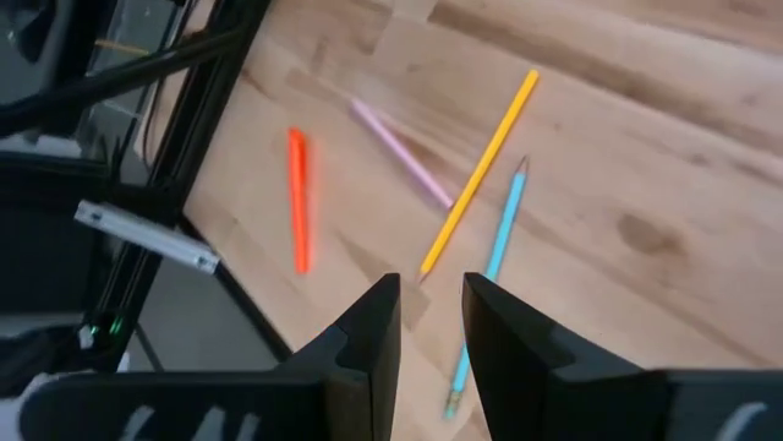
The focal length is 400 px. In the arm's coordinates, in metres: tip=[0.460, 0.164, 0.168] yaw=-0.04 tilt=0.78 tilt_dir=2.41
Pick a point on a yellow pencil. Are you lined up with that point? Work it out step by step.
Yellow pencil: pixel (458, 210)
Spot straight below the gripper: (581, 275)
Offset right in the picture ≈ -0.081 m
Offset up in the picture ≈ 0.047 m
Picture right, in the arm's axes = (cos(yaw), sin(yaw)) = (cos(-0.04), sin(-0.04)) = (0.999, -0.040)
Picture up, in the arm's axes = (-sin(yaw), cos(yaw)) = (0.040, 0.999)
Move = offset right × picture right + offset up × picture up = -0.081 × (0.999, -0.040) + 0.047 × (0.040, 0.999) = (-0.079, 0.050) m
New position = tip + move = (0.460, 0.164) + (-0.079, 0.050) = (0.381, 0.214) m
Distance to move = √((-0.079)² + 0.050²) = 0.093 m
Lined up (within 0.02 m)? 0.093 ≥ 0.02, so no
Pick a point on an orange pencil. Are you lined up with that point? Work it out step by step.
Orange pencil: pixel (297, 154)
Spot straight below the gripper: (581, 275)
Offset right in the picture ≈ -0.243 m
Offset up in the picture ≈ 0.110 m
Picture right, in the arm's axes = (cos(yaw), sin(yaw)) = (cos(-0.04), sin(-0.04)) = (0.999, -0.040)
Picture up, in the arm's axes = (-sin(yaw), cos(yaw)) = (0.040, 0.999)
Move = offset right × picture right + offset up × picture up = -0.243 × (0.999, -0.040) + 0.110 × (0.040, 0.999) = (-0.238, 0.120) m
New position = tip + move = (0.460, 0.164) + (-0.238, 0.120) = (0.222, 0.284) m
Distance to move = √((-0.238)² + 0.120²) = 0.267 m
Lined up (within 0.02 m)? 0.267 ≥ 0.02, so no
